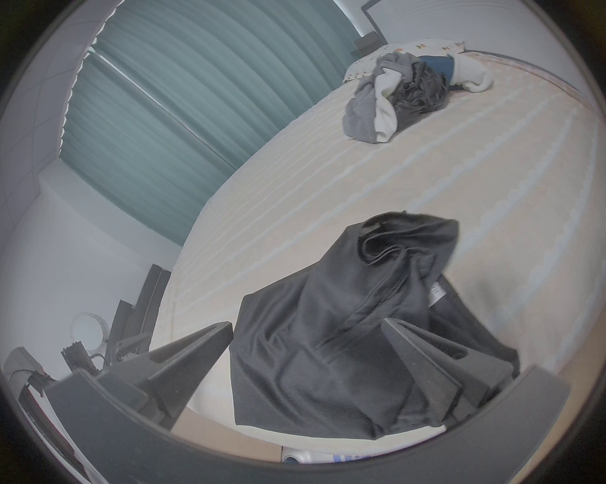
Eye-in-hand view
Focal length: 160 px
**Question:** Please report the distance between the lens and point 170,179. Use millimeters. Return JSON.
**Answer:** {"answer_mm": 1477}

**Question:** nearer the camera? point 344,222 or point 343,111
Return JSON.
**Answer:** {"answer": "point 344,222"}

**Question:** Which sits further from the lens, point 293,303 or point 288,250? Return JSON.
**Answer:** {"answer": "point 288,250"}

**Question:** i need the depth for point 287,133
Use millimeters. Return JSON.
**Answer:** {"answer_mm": 842}

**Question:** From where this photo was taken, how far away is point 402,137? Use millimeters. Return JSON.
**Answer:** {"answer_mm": 248}

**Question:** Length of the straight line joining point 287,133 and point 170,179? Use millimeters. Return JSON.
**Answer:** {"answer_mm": 1558}

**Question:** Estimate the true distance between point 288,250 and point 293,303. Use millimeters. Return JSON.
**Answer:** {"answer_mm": 102}

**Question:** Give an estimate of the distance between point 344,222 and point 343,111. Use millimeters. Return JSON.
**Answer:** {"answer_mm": 523}

